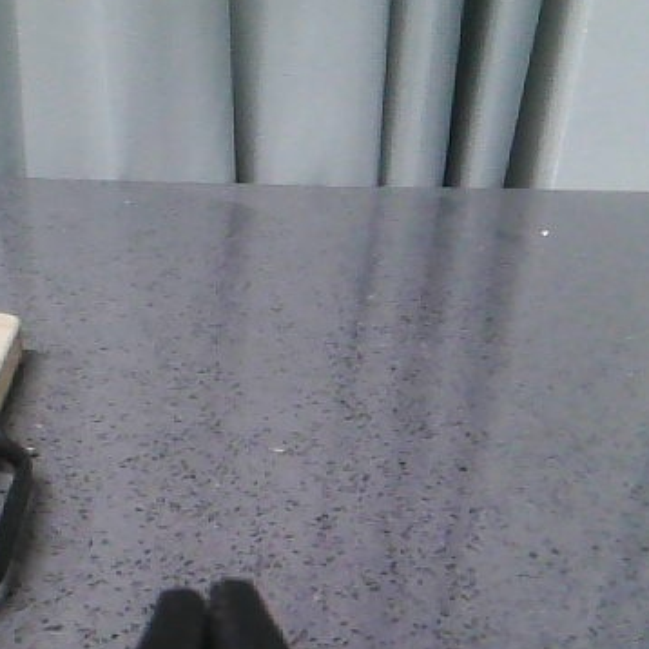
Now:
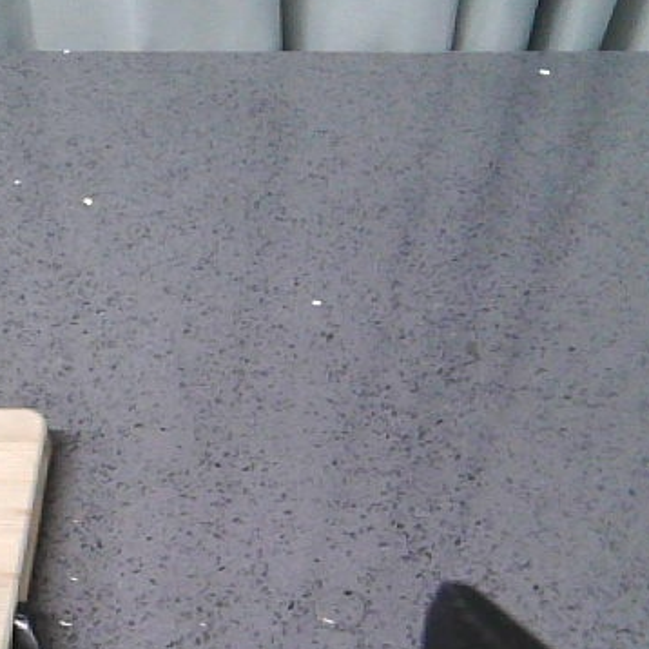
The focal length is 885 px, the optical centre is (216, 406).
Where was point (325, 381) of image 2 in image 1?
[273, 330]
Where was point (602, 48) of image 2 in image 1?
[506, 186]
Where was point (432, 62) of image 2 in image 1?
[362, 190]
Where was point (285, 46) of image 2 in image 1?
[239, 174]
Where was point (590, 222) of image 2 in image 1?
[500, 262]
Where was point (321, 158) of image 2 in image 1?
[270, 229]
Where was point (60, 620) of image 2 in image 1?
[24, 445]
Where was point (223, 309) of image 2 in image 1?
[184, 295]
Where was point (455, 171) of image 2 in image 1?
[385, 237]
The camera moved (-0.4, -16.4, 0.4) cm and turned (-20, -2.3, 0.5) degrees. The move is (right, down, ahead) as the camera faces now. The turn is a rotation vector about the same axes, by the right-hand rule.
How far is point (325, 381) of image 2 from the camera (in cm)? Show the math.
Same point in image 1: (273, 330)
Lens distortion: small
With the camera's turn undone = (273, 330) rotated by (20, 2.3, -0.5) degrees = (314, -7)
Shift in y = -7 − 381 = -388 px
Pixels from centre = -7 − 406 = -413 px
Depth = (focal length × move down − pixels from centre × move ahead) / shift = (885 × (-16.4) − (-413) × 0.4) / (-388) = (-14514 − (-165.2)) / (-388) = -14348.8 / (-388) = 37.0 cm
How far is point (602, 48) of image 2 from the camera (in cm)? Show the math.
Same point in image 1: (506, 186)
Lens distortion: small
With the camera's turn undone = (506, 186) rotated by (20, 2.3, -0.5) degrees = (596, -201)
Shift in y = -201 − 48 = -249 px
Pixels from centre = -201 − 406 = -607 px
Depth = (focal length × move down − pixels from centre × move ahead) / shift = (885 × (-16.4) − (-607) × 0.4) / (-249) = (-14514 − (-242.8)) / (-249) = -14271.2 / (-249) = 57.3 cm
